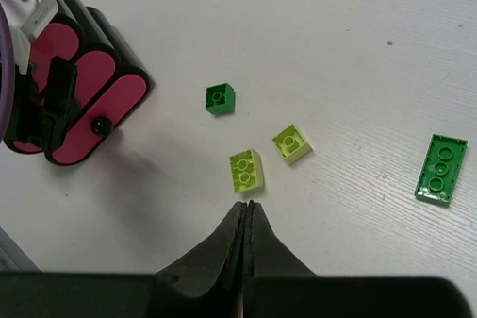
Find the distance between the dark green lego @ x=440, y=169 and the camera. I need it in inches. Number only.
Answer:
13.9
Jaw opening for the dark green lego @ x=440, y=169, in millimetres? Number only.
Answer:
32
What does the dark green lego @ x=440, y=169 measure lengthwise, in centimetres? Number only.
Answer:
6.6
